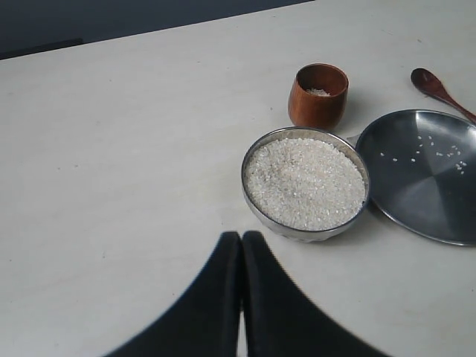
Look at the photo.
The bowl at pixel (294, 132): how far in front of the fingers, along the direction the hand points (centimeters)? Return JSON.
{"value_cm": 32.4}
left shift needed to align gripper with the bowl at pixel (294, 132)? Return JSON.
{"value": false}
